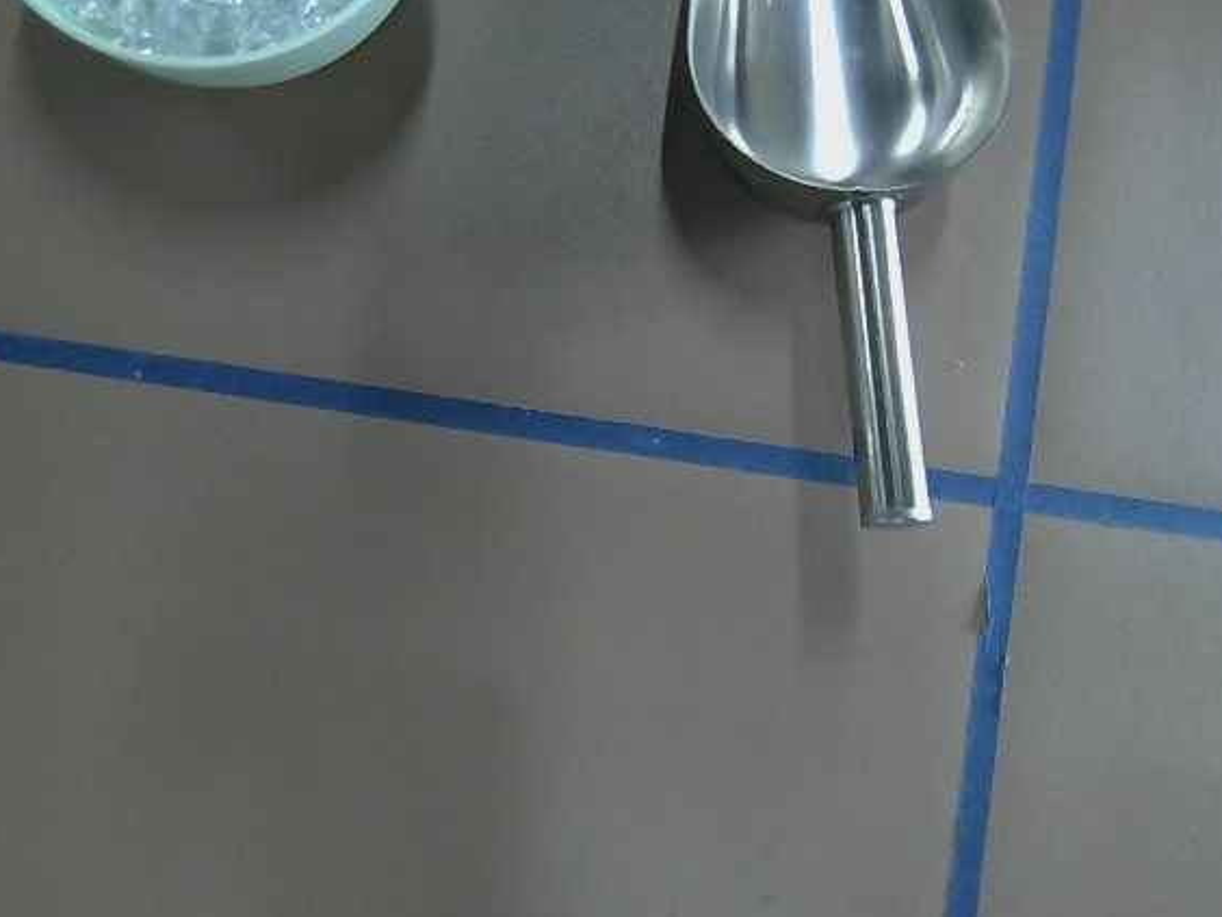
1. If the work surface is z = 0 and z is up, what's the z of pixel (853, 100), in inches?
About 1.0 inches.
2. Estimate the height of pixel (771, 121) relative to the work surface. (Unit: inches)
About 1.0 inches.
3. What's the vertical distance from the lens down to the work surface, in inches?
About 12.8 inches.
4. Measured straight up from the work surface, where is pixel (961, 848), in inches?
About 0.0 inches.
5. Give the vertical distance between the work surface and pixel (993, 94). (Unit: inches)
About 1.5 inches.
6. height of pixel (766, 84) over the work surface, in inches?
About 1.0 inches.
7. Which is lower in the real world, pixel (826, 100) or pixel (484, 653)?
Pixel (484, 653).
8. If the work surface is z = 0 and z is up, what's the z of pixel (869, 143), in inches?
About 1.0 inches.
